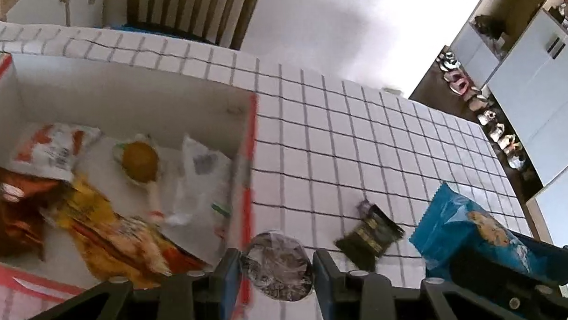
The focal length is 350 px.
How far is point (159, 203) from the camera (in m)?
0.338
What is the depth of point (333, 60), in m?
1.276
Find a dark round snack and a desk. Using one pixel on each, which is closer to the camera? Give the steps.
Dark round snack: at (278, 271), depth ≈ 12.8 cm
Desk: at (374, 152), depth ≈ 50.0 cm
Depths: 12.8 < 50.0
Closer: dark round snack
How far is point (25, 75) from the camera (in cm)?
29.4
